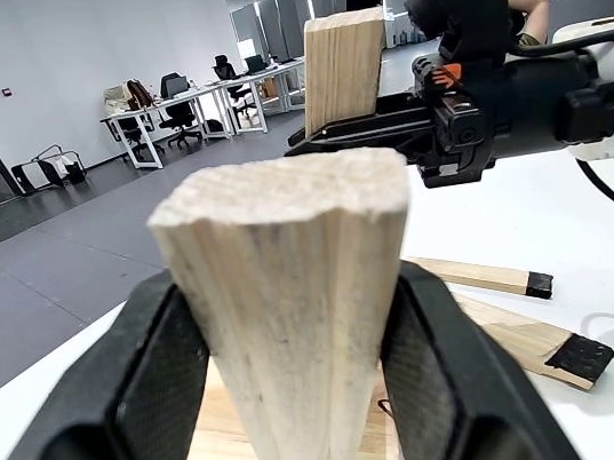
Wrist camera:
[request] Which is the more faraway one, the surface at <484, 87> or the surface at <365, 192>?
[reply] surface at <484, 87>
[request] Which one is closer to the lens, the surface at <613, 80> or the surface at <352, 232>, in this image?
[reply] surface at <352, 232>
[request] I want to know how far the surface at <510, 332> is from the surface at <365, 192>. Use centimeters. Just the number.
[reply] 26.7
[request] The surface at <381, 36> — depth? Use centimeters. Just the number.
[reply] 15.3
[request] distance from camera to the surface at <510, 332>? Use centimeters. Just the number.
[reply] 26.5
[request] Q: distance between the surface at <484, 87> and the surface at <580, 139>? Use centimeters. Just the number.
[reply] 5.2
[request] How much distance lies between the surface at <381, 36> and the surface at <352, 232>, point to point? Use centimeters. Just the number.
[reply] 12.5
